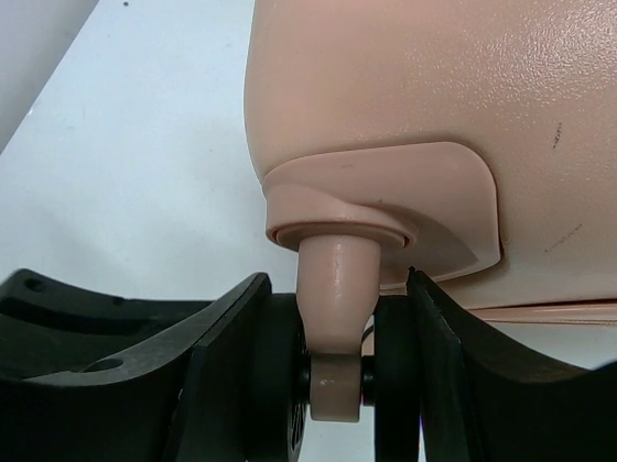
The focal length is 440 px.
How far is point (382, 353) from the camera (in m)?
0.11
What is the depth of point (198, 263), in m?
0.39
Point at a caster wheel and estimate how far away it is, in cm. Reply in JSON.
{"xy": [272, 408], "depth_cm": 10.7}
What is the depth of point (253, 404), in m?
0.11
